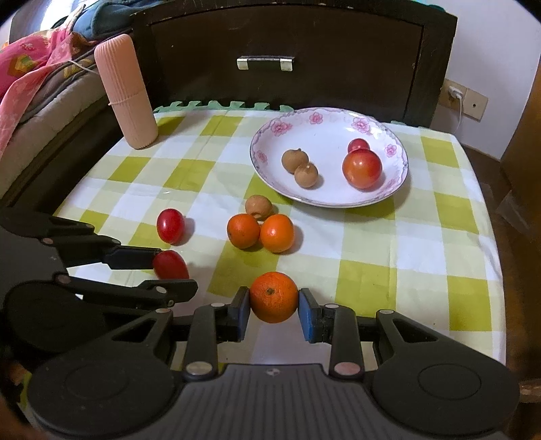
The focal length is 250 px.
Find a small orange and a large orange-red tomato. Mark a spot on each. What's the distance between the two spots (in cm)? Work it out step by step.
Small orange: at (273, 292), depth ≈ 13.7 cm
Large orange-red tomato: at (361, 165), depth ≈ 24.0 cm
Offset across the image ≈ 13.7 cm
Depth offset = 24.0 - 13.7 = 10.3 cm
Total distance = √(offset across the image² + depth offset²) = √(13.7² + 10.3²) = 17.1 cm
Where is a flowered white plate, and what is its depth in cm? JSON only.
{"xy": [322, 132], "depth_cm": 32.5}
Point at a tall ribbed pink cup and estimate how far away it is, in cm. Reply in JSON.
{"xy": [115, 57], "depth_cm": 22.3}
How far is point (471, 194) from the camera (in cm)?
25.5
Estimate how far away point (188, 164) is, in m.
0.323
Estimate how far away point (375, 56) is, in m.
0.275
